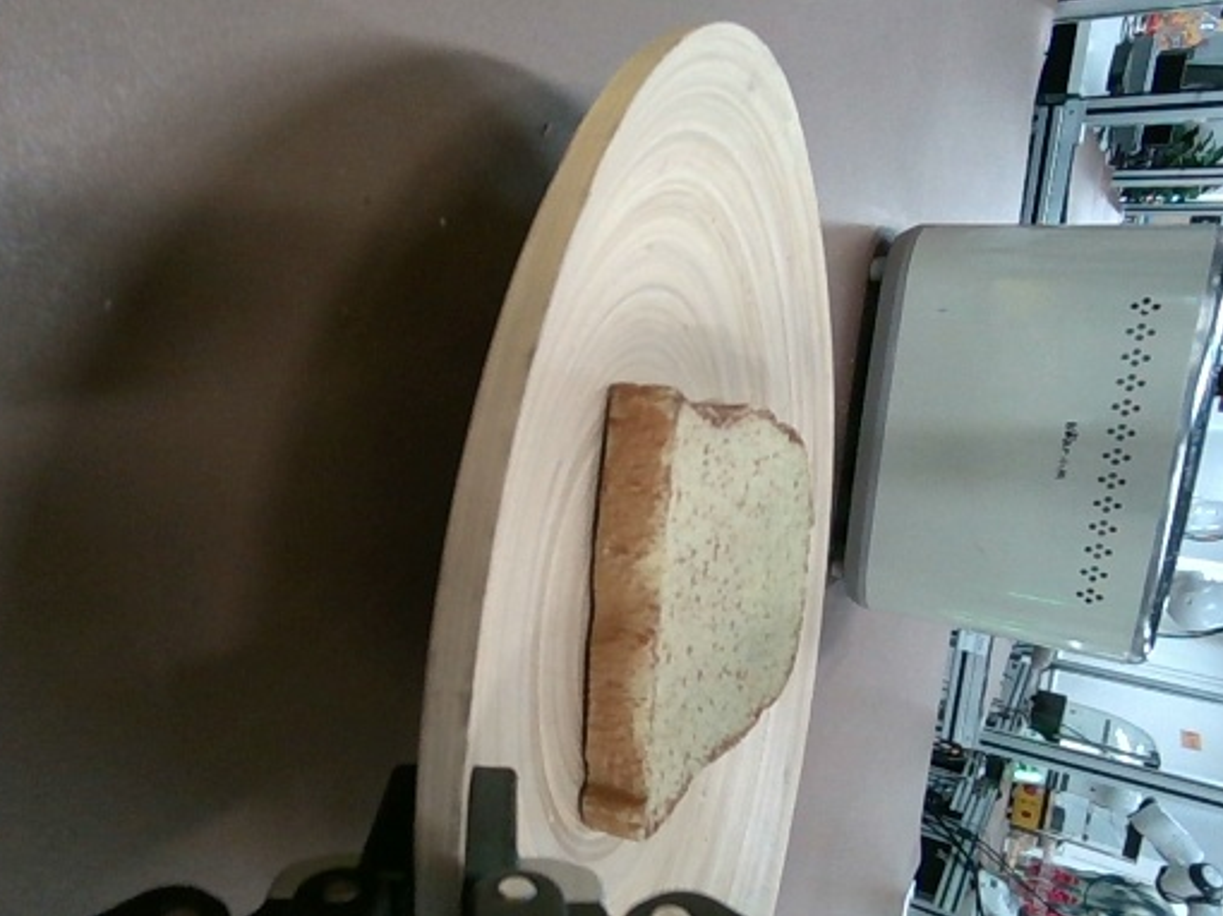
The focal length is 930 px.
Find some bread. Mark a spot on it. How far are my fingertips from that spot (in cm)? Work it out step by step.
Where the fingertips would meet: at (450, 858), depth ≈ 16.4 cm
Bread: at (706, 509), depth ≈ 24.2 cm
Ahead = object depth - fingertip depth = 24.2 - 16.4 = 7.8 cm
Right of the fingertips ≈ 6.2 cm
Down from the fingertips ≈ -6.1 cm
Distance = sqrt(ahead^2 + right^2 + down^2) = sqrt(7.8^2 + 6.2^2 + (-6.1)^2) = 11.7 cm
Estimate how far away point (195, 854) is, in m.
0.19
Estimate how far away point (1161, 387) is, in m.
0.48
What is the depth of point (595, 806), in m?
0.24
